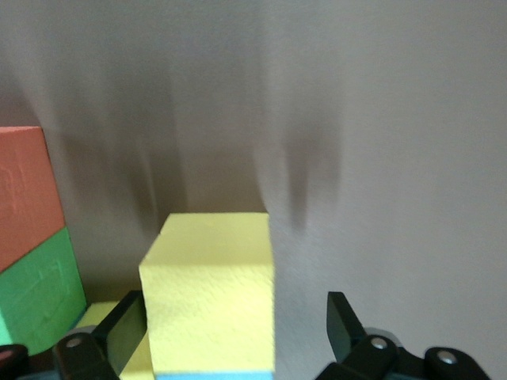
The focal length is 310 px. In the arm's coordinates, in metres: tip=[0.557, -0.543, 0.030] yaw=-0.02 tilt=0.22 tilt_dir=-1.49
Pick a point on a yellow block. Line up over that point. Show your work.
Yellow block: at (210, 293)
Spot straight below the gripper: (236, 309)
Gap right in the picture ≈ -0.010 m
Gap up in the picture ≈ 0.027 m
Picture right, in the arm's axes = (cos(yaw), sin(yaw)) = (cos(-0.02), sin(-0.02)) = (1.000, -0.020)
Picture up, in the arm's axes = (-sin(yaw), cos(yaw)) = (0.020, 1.000)
Move = gap right * picture right + gap up * picture up = -0.010 * (1.000, -0.020) + 0.027 * (0.020, 1.000) = (-0.009, 0.027) m
New position = tip + move = (0.557, -0.543) + (-0.009, 0.027) = (0.548, -0.516) m
Length of the move = sqrt((-0.009)^2 + 0.027^2) = 0.028 m
Already lined up (within 0.02 m)? 0.028 >= 0.02, so no
